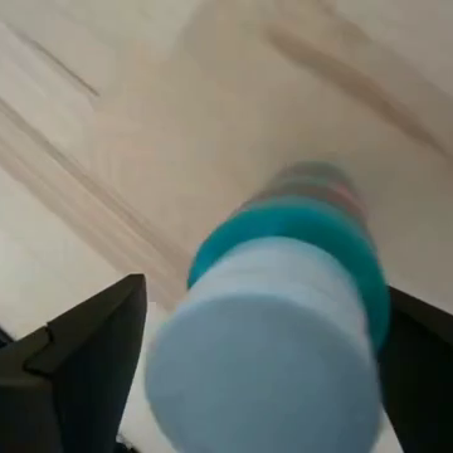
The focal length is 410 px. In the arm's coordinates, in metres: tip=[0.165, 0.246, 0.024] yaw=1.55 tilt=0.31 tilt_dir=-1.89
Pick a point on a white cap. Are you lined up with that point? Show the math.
White cap: pixel (254, 359)
Going straight down, the gripper lands at: (253, 293)
Offset right in the picture ≈ 0.011 m
Offset up in the picture ≈ 0.014 m, ignoring height (the point only appears below the landing spot because of the viewpoint)
Picture right, in the arm's axes = (cos(yaw), sin(yaw)) = (cos(1.55), sin(1.55)) = (0.021, 1.000)
Picture up, in the arm's axes = (-sin(yaw), cos(yaw)) = (-1.000, 0.021)
Move = offset right * picture right + offset up * picture up = 0.011 * (0.021, 1.000) + 0.014 * (-1.000, 0.021) = (-0.014, 0.011) m
Target = tip + move = (0.165, 0.246) + (-0.014, 0.011) = (0.151, 0.257) m
Distance to move = sqrt((-0.014)^2 + 0.011^2) = 0.018 m
Lined up (within 0.02 m)? 0.018 < 0.02, so yes
